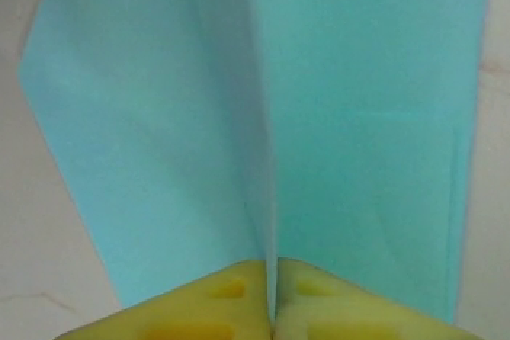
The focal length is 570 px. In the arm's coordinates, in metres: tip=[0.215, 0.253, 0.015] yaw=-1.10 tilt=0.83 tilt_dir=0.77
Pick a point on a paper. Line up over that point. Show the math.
Paper: pixel (253, 50)
Where the gripper would land: (280, 289)
Gap right in the picture ~ -0.005 m
Gap up in the picture ~ 0.044 m
Picture right, in the arm's axes = (cos(yaw), sin(yaw)) = (cos(-1.10), sin(-1.10)) = (0.454, -0.891)
Picture up, in the arm's axes = (-sin(yaw), cos(yaw)) = (0.891, 0.454)
Move = gap right * picture right + gap up * picture up = -0.005 * (0.454, -0.891) + 0.044 * (0.891, 0.454) = (0.037, 0.024) m
Target = tip + move = (0.215, 0.253) + (0.037, 0.024) = (0.252, 0.277) m
Length of the move = sqrt(0.037**2 + 0.024**2) = 0.044 m
Lined up before the move (within 0.02 m)? 0.044 >= 0.02, so no
